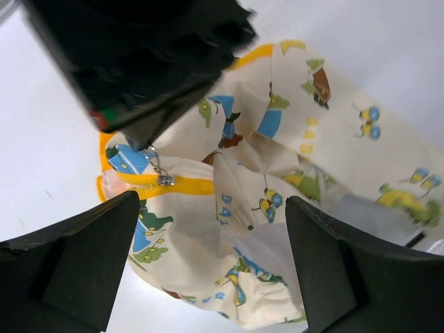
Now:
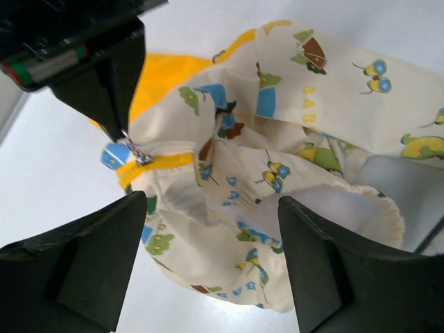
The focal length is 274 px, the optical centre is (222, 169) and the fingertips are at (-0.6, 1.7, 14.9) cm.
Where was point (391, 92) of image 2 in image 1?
[379, 141]
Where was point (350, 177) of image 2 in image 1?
[326, 209]
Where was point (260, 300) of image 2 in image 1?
[226, 311]
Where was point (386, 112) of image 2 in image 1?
[371, 159]
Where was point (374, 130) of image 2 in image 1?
[359, 173]
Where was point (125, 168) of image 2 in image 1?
[139, 178]
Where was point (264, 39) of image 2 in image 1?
[280, 58]
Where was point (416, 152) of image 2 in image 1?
[389, 202]
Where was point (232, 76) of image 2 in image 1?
[244, 90]
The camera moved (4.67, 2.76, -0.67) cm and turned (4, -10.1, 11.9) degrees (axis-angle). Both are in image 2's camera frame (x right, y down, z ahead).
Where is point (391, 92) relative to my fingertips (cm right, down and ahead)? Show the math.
In image 1: (379, 141)
Lens distortion: small
Without the rotation = (379, 141) rotated by (-4, 10.1, -11.9) degrees = (440, 117)
Shift in x = 440 - 391 = 49 px
Pixels from centre = 440 - 222 = 218 px
Depth = (focal length * move right - pixels from centre * move ahead) / shift = (274 * 4.67 - 218 * (-0.67)) / 49 = (1279.58 - (-146.06)) / 49 = 1425.64 / 49 = 29.1 cm
Right of the camera: about 18.3 cm
Down from the camera: about -8.3 cm
From the fingertips = (right, down, depth) - fingertips = (18.3, -8.3, 29.1) - (-0.6, 1.7, 14.9) = (18.9, -10.0, 14.2) cm
Is that point where the fingertips would close? no
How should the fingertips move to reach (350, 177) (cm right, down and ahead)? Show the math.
In image 1: (326, 209)
Lens distortion: small
Without the rotation = (326, 209) rotated by (-4, 10.1, -11.9) degrees = (396, 203)
Shift in x = 396 - 350 = 46 px
Pixels from centre = 396 - 222 = 174 px
Depth = (focal length * move right - pixels from centre * move ahead) / shift = (274 * 4.67 - 174 * (-0.67)) / 46 = (1279.58 - (-116.58)) / 46 = 1396.16 / 46 = 30.4 cm
Right of the camera: about 14.4 cm
Down from the camera: about 1.0 cm
From the fingertips = (right, down, depth) - fingertips = (14.4, 1.0, 30.4) - (-0.6, 1.7, 14.9) = (15.0, -0.7, 15.5) cm
Is that point where the fingertips would close? no
